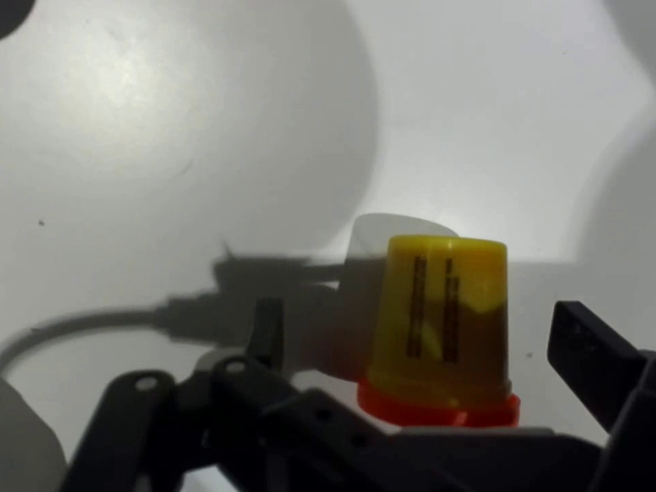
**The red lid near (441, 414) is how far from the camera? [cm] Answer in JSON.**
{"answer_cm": 14.1}

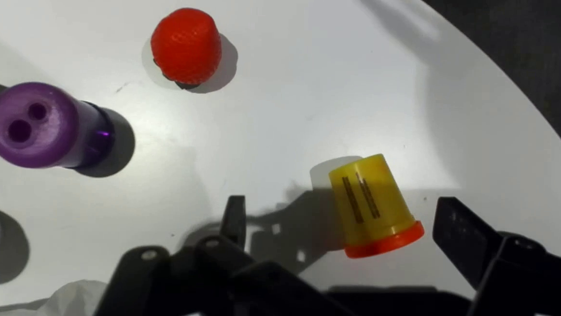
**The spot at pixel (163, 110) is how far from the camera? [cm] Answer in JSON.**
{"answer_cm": 24.4}

